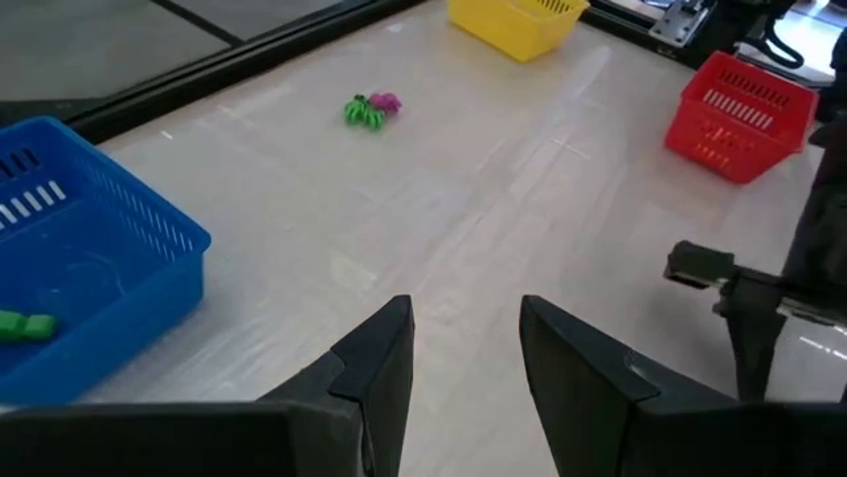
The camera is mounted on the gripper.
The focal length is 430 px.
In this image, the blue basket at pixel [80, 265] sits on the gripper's left.
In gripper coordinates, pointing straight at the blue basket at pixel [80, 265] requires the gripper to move down.
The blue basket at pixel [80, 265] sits 10.9 inches from the camera.
